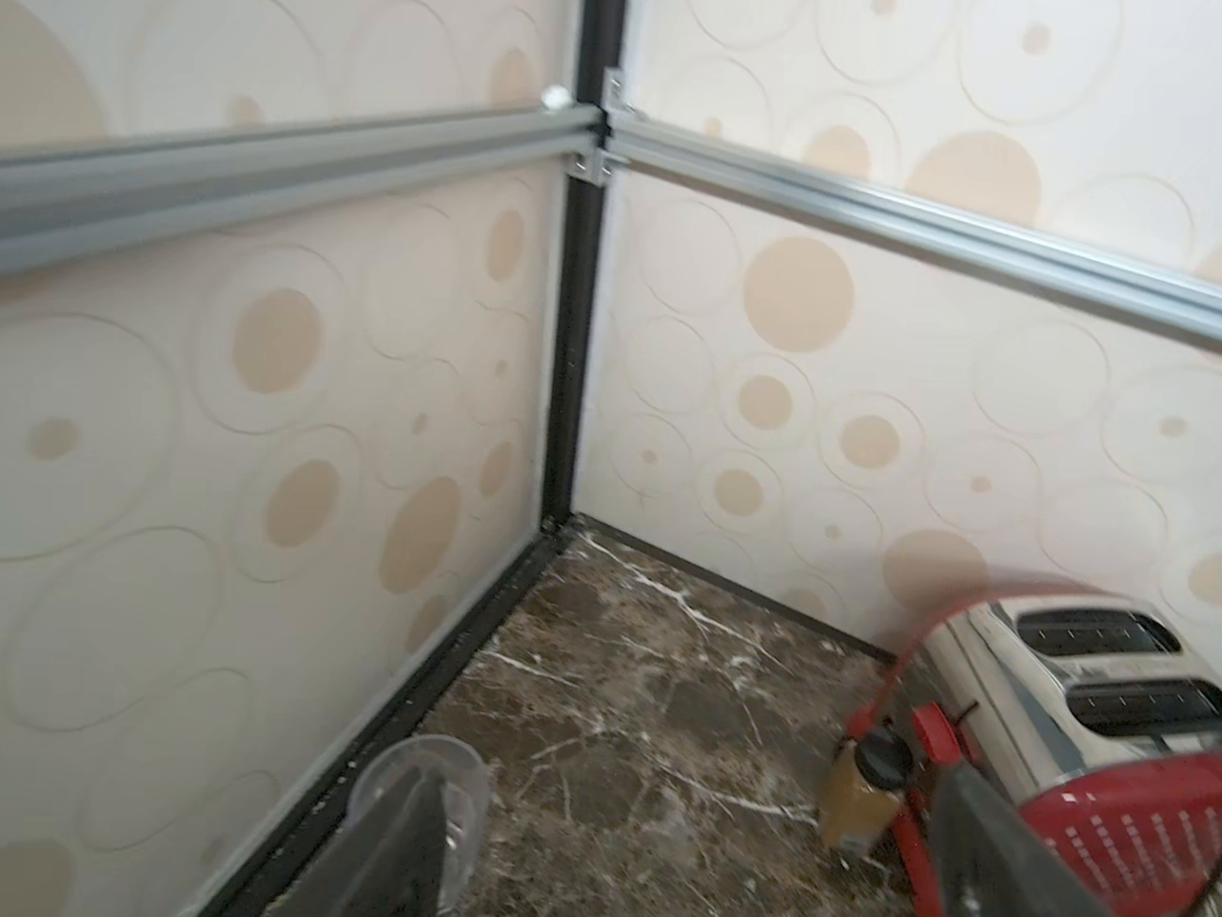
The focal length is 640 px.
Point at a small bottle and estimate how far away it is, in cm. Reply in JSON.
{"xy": [867, 782], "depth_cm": 47.9}
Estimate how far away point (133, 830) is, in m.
0.38
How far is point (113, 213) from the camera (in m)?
0.24
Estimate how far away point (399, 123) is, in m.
0.37
